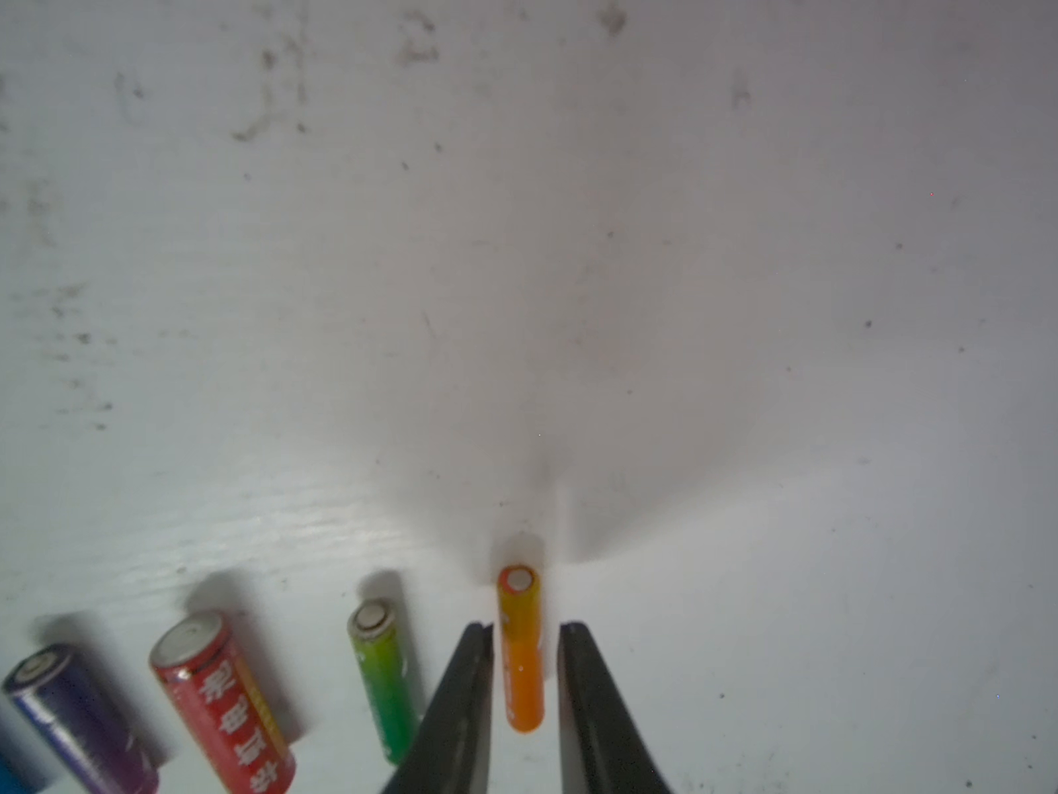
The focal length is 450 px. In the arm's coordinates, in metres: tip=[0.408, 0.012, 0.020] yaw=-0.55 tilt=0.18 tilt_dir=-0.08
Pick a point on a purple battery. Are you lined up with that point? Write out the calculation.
Purple battery: at (79, 722)
Spot straight below the gripper: (513, 631)
Error right in the image: about -0.091 m
Error up in the image: about -0.012 m
Image right, in the arm's axes = (cos(yaw), sin(yaw)) = (cos(-0.55), sin(-0.55)) = (0.853, -0.523)
Image up, in the arm's axes = (-sin(yaw), cos(yaw)) = (0.523, 0.853)
Move = error right * image right + error up * image up = -0.091 * (0.853, -0.523) + (-0.012) * (0.523, 0.853) = (-0.084, 0.037) m
Goal = tip + move = (0.408, 0.012) + (-0.084, 0.037) = (0.324, 0.049) m
Distance to move = sqrt((-0.084)^2 + 0.037^2) = 0.092 m
Lined up (within 0.02 m)? 0.092 >= 0.02, so no
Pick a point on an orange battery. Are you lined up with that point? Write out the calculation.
Orange battery: at (522, 653)
Spot straight below the gripper: (513, 631)
Error right in the image: about 0.002 m
Error up in the image: about -0.007 m
Image right, in the arm's axes = (cos(yaw), sin(yaw)) = (cos(-0.55), sin(-0.55)) = (0.853, -0.523)
Image up, in the arm's axes = (-sin(yaw), cos(yaw)) = (0.523, 0.853)
Move = error right * image right + error up * image up = 0.002 * (0.853, -0.523) + (-0.007) * (0.523, 0.853) = (-0.002, -0.007) m
Goal = tip + move = (0.408, 0.012) + (-0.002, -0.007) = (0.406, 0.005) m
Distance to move = sqrt((-0.002)^2 + (-0.007)^2) = 0.007 m
Lined up (within 0.02 m)? 0.007 < 0.02, so yes
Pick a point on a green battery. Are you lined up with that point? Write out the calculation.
Green battery: at (383, 676)
Spot straight below the gripper: (513, 631)
Error right in the image: about -0.029 m
Error up in the image: about -0.008 m
Image right, in the arm's axes = (cos(yaw), sin(yaw)) = (cos(-0.55), sin(-0.55)) = (0.853, -0.523)
Image up, in the arm's axes = (-sin(yaw), cos(yaw)) = (0.523, 0.853)
Move = error right * image right + error up * image up = -0.029 * (0.853, -0.523) + (-0.008) * (0.523, 0.853) = (-0.029, 0.008) m
Goal = tip + move = (0.408, 0.012) + (-0.029, 0.008) = (0.379, 0.020) m
Distance to move = sqrt((-0.029)^2 + 0.008^2) = 0.030 m
Lined up (within 0.02 m)? 0.030 >= 0.02, so no
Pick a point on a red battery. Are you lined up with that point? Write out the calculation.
Red battery: at (224, 703)
Spot straight below the gripper: (513, 631)
Error right in the image: about -0.061 m
Error up in the image: about -0.008 m
Image right, in the arm's axes = (cos(yaw), sin(yaw)) = (cos(-0.55), sin(-0.55)) = (0.853, -0.523)
Image up, in the arm's axes = (-sin(yaw), cos(yaw)) = (0.523, 0.853)
Move = error right * image right + error up * image up = -0.061 * (0.853, -0.523) + (-0.008) * (0.523, 0.853) = (-0.056, 0.025) m
Goal = tip + move = (0.408, 0.012) + (-0.056, 0.025) = (0.352, 0.037) m
Distance to move = sqrt((-0.056)^2 + 0.025^2) = 0.061 m
Lined up (within 0.02 m)? 0.061 >= 0.02, so no
